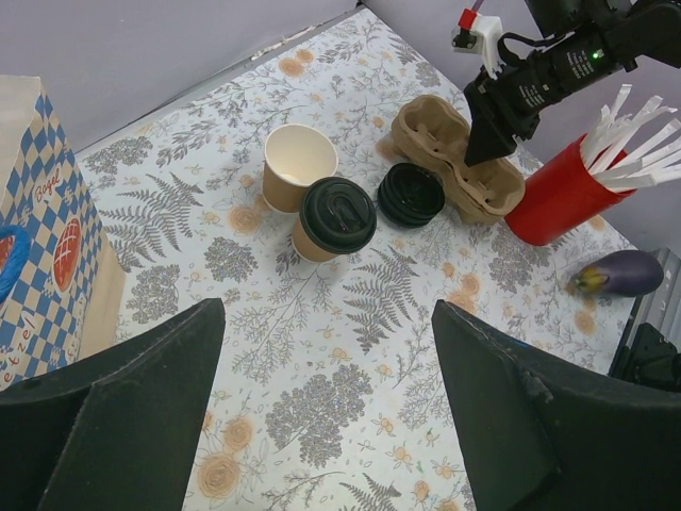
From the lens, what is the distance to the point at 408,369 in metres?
0.514

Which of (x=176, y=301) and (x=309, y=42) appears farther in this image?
(x=309, y=42)

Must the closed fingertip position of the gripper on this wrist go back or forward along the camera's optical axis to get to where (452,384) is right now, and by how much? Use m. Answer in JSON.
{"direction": "back", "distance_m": 0.022}

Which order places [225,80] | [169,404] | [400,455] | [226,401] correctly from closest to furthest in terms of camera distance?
[169,404] < [226,401] < [400,455] < [225,80]

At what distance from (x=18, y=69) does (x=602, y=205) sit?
0.693 metres

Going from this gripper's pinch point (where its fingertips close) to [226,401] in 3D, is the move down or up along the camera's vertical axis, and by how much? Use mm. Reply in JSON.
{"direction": "down", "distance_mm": 131}

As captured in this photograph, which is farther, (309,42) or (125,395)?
(309,42)

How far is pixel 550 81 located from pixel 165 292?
47.6 centimetres

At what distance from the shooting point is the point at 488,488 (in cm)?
9.8

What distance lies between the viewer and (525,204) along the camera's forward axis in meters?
0.640

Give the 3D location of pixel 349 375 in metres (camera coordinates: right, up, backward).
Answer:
(0.020, -0.135, -0.488)

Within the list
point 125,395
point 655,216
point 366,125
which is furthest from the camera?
point 655,216

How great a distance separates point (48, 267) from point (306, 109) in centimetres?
47.3

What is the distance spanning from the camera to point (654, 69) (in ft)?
2.026

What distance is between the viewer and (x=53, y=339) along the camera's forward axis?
263mm

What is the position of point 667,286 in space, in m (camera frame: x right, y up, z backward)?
(0.599, -0.049, -0.736)

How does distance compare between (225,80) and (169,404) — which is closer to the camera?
(169,404)

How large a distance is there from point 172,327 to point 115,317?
0.366 m

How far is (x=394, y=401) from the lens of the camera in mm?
491

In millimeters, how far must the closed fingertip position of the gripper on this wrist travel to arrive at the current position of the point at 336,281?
383

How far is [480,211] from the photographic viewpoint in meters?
0.581

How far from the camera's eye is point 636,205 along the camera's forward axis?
756 mm

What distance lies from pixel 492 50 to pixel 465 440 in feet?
1.563

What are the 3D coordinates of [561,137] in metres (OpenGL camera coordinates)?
(0.417, 0.221, -0.753)

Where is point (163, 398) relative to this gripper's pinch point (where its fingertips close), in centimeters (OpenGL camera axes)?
(-3.8, -1.5, 5.2)

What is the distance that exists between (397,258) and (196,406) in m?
0.475

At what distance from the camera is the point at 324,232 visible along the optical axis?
0.435 metres
